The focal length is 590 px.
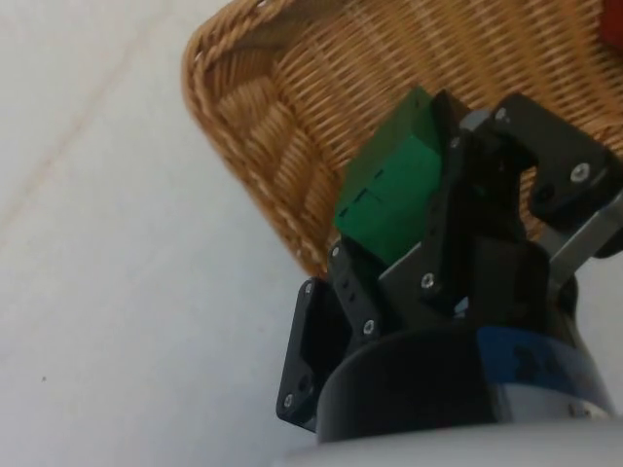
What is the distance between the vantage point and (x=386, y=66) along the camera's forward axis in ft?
1.06

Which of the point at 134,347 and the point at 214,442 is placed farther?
the point at 214,442

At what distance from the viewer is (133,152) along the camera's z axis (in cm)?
37.7

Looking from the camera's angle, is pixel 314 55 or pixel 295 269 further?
pixel 295 269

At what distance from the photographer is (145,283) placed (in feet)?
1.39

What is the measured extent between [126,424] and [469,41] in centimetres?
39.0

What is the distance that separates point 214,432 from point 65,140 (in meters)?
0.25

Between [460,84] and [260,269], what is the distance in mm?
177

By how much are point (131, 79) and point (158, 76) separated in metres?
0.02

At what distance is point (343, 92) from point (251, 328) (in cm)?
18.7

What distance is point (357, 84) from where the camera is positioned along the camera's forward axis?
327 mm

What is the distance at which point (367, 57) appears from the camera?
321 millimetres

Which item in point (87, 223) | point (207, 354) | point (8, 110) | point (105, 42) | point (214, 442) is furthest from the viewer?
point (214, 442)

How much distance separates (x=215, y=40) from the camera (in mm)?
274

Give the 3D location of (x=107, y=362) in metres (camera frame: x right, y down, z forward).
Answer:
(-0.160, 0.092, 0.462)

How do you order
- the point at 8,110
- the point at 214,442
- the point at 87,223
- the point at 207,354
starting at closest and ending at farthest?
the point at 8,110 → the point at 87,223 → the point at 207,354 → the point at 214,442

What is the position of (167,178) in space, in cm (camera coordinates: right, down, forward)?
(-9.4, -4.2, 38.3)

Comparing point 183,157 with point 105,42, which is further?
point 183,157

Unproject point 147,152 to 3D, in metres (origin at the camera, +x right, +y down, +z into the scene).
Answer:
(-0.105, -0.058, 0.376)

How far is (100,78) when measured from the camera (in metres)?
0.36

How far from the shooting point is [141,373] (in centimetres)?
46.2

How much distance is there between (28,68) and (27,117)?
0.102ft

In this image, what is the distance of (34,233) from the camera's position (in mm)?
414
